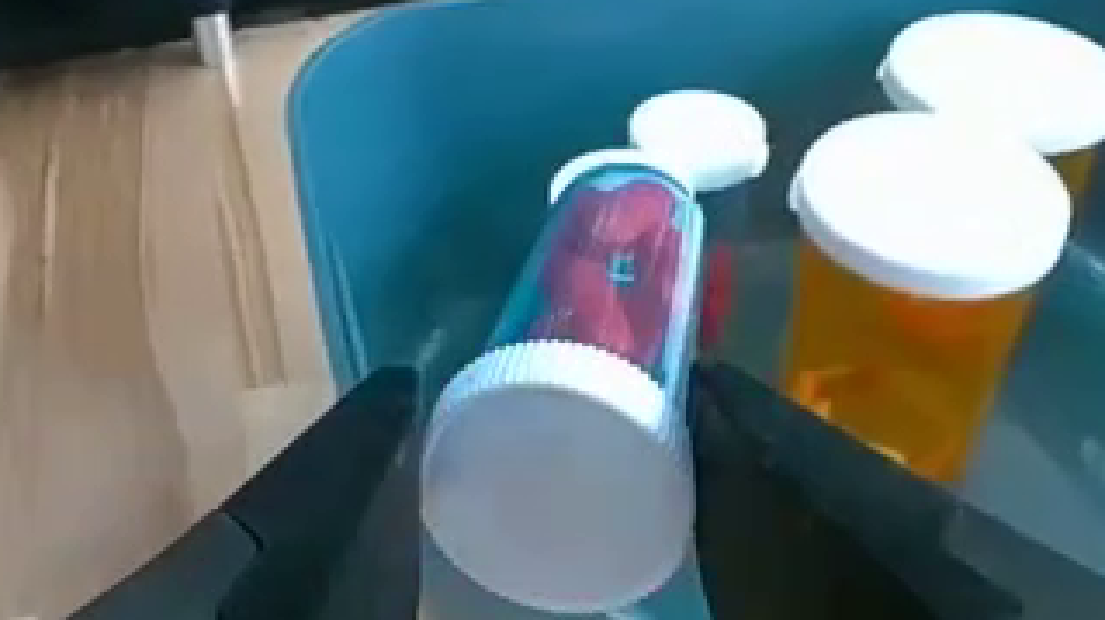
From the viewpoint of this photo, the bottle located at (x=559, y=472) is 101 millimeters away.
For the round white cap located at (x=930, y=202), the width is 45 millimeters.
